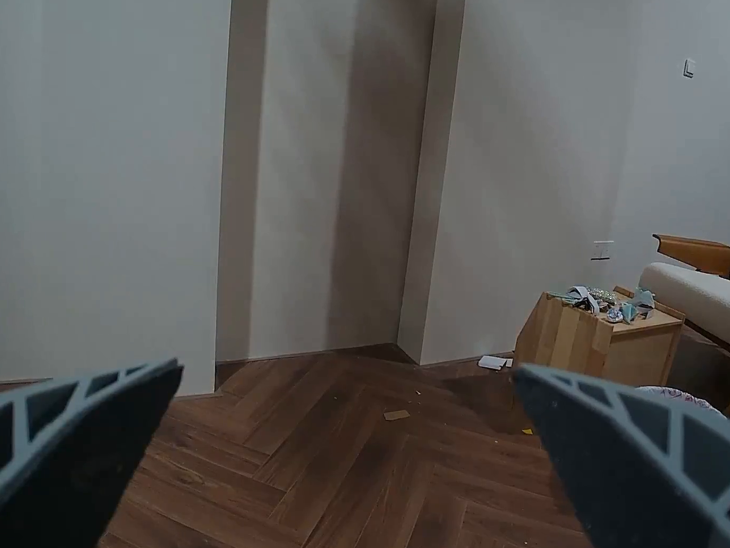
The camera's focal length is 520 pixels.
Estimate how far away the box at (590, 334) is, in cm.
176.2
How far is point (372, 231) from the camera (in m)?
2.006
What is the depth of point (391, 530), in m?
1.158
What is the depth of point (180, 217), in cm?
150.8
